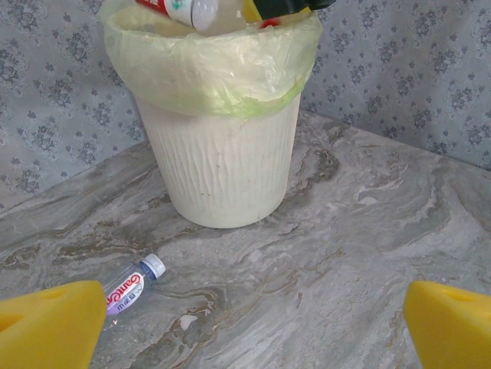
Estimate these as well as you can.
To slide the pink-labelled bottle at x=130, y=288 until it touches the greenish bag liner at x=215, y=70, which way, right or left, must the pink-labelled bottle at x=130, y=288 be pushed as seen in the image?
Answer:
Right
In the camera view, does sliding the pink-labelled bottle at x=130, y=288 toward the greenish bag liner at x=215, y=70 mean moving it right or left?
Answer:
Right
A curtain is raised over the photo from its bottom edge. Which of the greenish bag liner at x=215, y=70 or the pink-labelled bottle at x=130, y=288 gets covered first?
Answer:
The pink-labelled bottle
